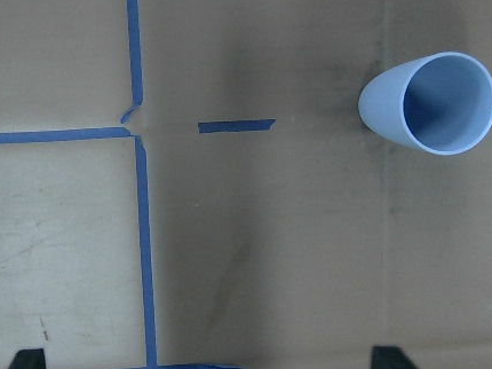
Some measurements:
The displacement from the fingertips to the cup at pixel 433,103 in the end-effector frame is 225 mm right, 77 mm up and 327 mm forward.
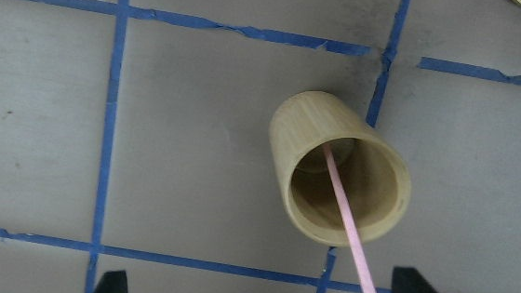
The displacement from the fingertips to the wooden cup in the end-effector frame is 50 mm right, 48 mm up and 153 mm forward.
